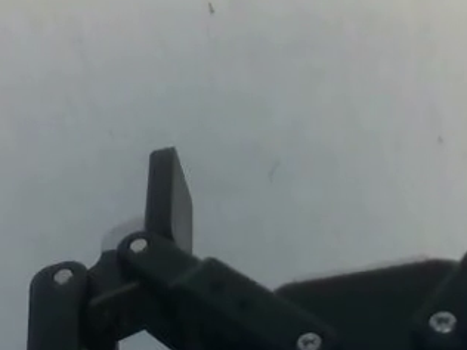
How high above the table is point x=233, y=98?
0.0cm.
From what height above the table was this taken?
40.8cm.
